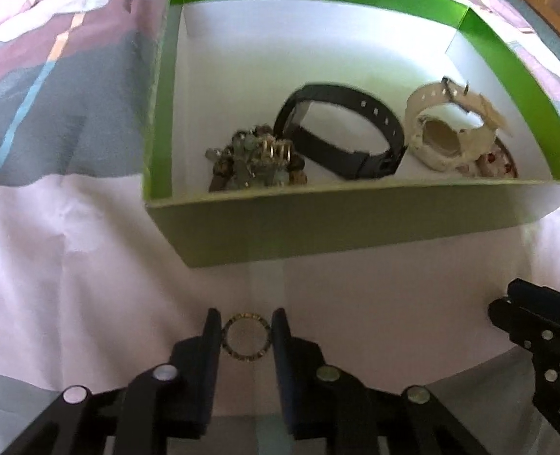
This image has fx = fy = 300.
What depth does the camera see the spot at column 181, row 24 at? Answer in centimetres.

Approximately 17.0 centimetres.

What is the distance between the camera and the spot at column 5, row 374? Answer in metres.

Approximately 0.103 metres.

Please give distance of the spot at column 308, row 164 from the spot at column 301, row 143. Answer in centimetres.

Approximately 1.5 centimetres.

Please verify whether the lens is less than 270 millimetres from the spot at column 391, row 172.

Yes.

